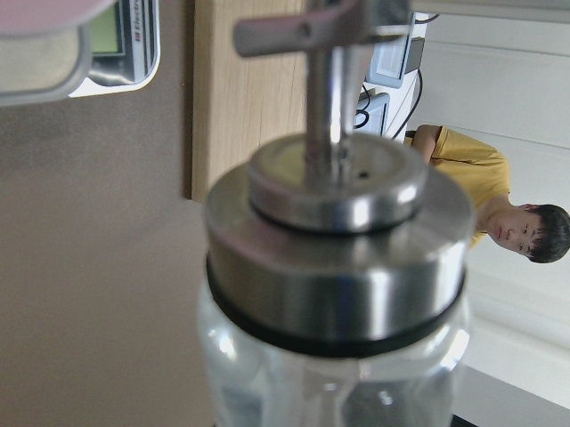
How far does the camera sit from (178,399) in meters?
0.38

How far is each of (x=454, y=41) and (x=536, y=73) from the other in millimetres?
422

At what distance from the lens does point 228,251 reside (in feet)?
0.74

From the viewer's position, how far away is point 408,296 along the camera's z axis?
0.774ft

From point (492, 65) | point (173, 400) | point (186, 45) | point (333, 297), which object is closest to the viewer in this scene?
point (333, 297)

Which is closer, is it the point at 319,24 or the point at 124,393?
the point at 319,24

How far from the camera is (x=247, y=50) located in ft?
0.65

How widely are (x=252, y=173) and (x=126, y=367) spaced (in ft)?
0.62

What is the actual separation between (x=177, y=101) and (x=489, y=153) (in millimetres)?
1562

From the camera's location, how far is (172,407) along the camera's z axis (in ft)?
1.24

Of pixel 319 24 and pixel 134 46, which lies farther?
pixel 134 46

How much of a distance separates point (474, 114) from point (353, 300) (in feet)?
7.43

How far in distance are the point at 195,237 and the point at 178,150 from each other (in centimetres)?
7.9

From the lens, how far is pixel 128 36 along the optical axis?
8.21 inches

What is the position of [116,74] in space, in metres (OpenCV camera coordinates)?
(-0.086, -0.070, 0.208)

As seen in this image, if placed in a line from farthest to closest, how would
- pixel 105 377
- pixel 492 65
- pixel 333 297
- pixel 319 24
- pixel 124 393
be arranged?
1. pixel 492 65
2. pixel 124 393
3. pixel 105 377
4. pixel 333 297
5. pixel 319 24

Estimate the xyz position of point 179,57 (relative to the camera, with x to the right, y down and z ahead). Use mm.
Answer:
(-69, -101, 267)

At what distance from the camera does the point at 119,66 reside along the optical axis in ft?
0.69

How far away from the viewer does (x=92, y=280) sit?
0.849 feet

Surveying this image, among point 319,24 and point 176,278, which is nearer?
point 319,24

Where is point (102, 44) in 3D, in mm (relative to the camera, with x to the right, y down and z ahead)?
(-88, -81, 197)

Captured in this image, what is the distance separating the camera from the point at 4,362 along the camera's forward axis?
222 mm

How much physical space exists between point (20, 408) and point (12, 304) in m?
0.07
